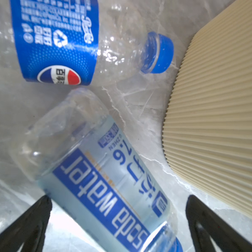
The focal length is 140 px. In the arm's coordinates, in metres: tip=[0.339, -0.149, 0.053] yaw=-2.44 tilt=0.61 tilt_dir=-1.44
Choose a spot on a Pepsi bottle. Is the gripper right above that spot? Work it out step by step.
Pepsi bottle: at (57, 41)
Where the gripper would land: (116, 206)
Offset right in the picture ~ -0.037 m
Offset up in the picture ~ 0.091 m
Picture right, in the arm's axes = (cos(yaw), sin(yaw)) = (cos(-2.44), sin(-2.44)) = (-0.764, -0.645)
Picture up, in the arm's axes = (-sin(yaw), cos(yaw)) = (0.645, -0.764)
Move = offset right * picture right + offset up * picture up = -0.037 * (-0.764, -0.645) + 0.091 * (0.645, -0.764) = (0.087, -0.046) m
Target = tip + move = (0.339, -0.149) + (0.087, -0.046) = (0.426, -0.195) m
Distance to move = sqrt(0.087**2 + (-0.046)**2) = 0.098 m
Lined up (within 0.02 m)? 0.098 >= 0.02, so no
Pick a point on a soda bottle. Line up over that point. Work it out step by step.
Soda bottle: at (104, 187)
Where the gripper would land: (116, 206)
Offset right in the picture ~ -0.012 m
Offset up in the picture ~ 0.018 m
Picture right, in the arm's axes = (cos(yaw), sin(yaw)) = (cos(-2.44), sin(-2.44)) = (-0.764, -0.645)
Picture up, in the arm's axes = (-sin(yaw), cos(yaw)) = (0.645, -0.764)
Move = offset right * picture right + offset up * picture up = -0.012 * (-0.764, -0.645) + 0.018 * (0.645, -0.764) = (0.021, -0.006) m
Target = tip + move = (0.339, -0.149) + (0.021, -0.006) = (0.360, -0.155) m
Distance to move = sqrt(0.021**2 + (-0.006)**2) = 0.022 m
Lined up before moving (within 0.02 m)? 0.022 >= 0.02, so no
